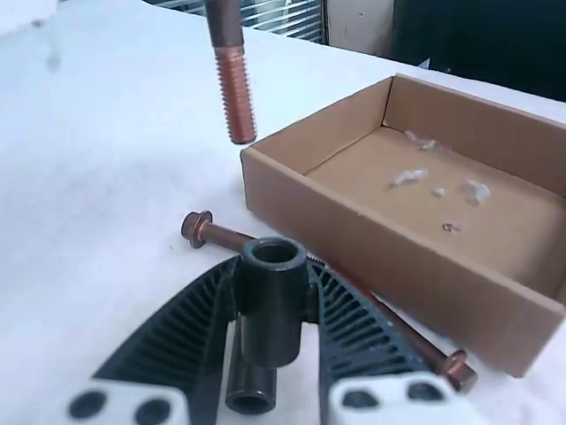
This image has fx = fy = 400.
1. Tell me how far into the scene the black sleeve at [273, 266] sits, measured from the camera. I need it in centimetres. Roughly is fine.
approximately 11 centimetres
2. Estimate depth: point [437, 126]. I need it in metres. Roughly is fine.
approximately 0.29 metres
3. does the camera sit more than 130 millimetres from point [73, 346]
yep
